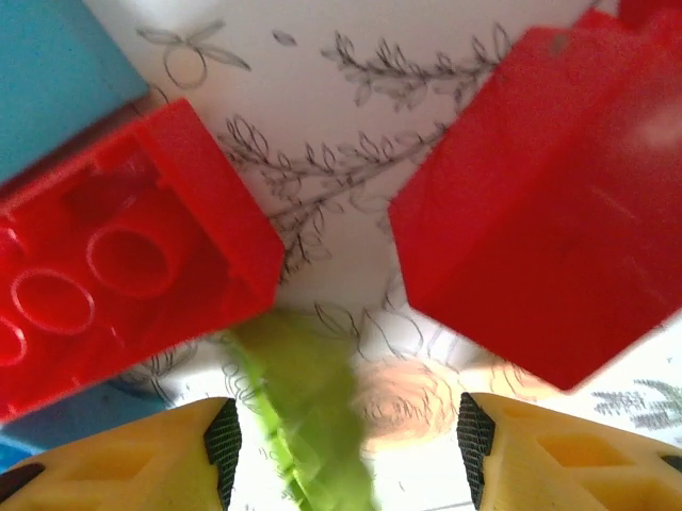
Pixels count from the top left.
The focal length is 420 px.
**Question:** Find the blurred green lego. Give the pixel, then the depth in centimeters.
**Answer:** x=309, y=414, 9 centimetres

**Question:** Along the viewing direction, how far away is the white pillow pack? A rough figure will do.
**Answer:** I can't find the white pillow pack in this picture.

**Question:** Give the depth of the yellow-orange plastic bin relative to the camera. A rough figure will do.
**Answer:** I can't tell, because I don't see any yellow-orange plastic bin.

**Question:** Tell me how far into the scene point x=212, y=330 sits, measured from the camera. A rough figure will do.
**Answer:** Maybe 7 centimetres.

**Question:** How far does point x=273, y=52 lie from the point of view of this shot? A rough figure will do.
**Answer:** Its depth is about 7 centimetres.

